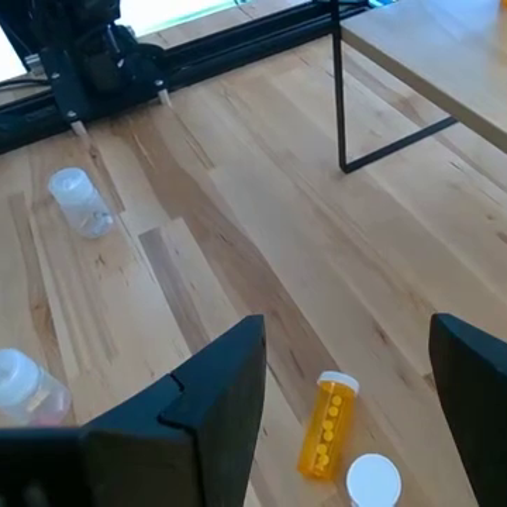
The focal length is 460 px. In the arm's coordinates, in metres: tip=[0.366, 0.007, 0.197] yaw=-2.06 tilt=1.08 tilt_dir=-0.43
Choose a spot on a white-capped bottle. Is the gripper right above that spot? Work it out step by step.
White-capped bottle: at (373, 483)
Going straight down, the gripper lands at: (368, 494)
Offset right in the picture ≈ 0.003 m
Offset up in the picture ≈ 0.004 m
Picture right, in the arm's axes = (cos(yaw), sin(yaw)) = (cos(-2.06), sin(-2.06)) = (-0.470, -0.883)
Picture up, in the arm's axes = (-sin(yaw), cos(yaw)) = (0.883, -0.470)
Move = offset right × picture right + offset up × picture up = 0.003 × (-0.470, -0.883) + 0.004 × (0.883, -0.470) = (0.002, -0.005) m
New position = tip + move = (0.366, 0.007) + (0.002, -0.005) = (0.368, 0.002) m
Distance to move = √(0.002² + (-0.005)²) = 0.005 m
Lined up (within 0.02 m)? 0.005 < 0.02, so yes
